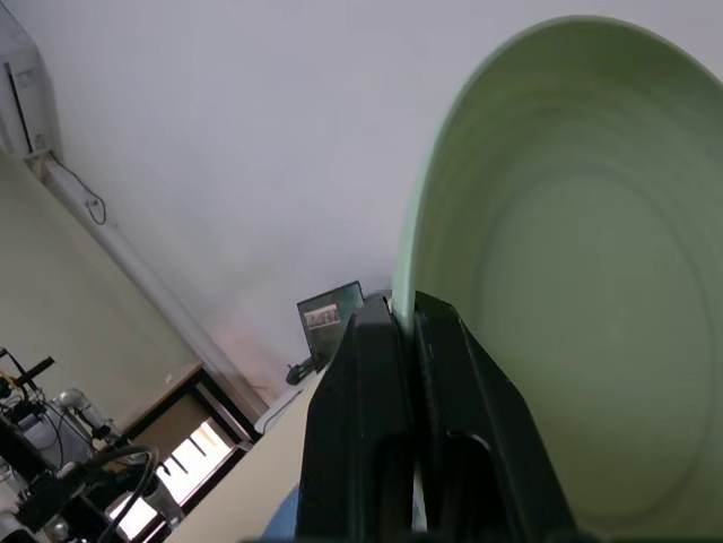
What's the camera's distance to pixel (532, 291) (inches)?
roughly 5.2 in

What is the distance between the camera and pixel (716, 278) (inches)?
roughly 6.3 in

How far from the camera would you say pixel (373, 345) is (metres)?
roughly 0.074 m

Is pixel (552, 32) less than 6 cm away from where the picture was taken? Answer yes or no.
no

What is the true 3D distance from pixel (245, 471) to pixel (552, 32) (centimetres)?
roughly 72.3 cm

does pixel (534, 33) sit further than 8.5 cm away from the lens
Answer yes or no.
yes

